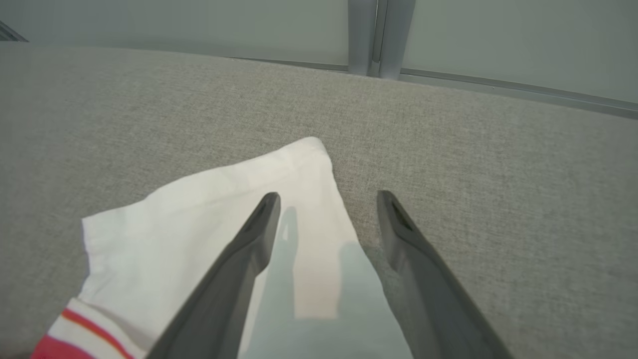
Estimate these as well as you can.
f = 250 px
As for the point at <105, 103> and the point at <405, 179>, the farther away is the point at <105, 103>.
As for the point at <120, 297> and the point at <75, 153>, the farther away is the point at <75, 153>.
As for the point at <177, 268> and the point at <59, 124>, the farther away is the point at <59, 124>.
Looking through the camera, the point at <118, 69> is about 0.211 metres away.
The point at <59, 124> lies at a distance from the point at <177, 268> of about 0.166 metres.
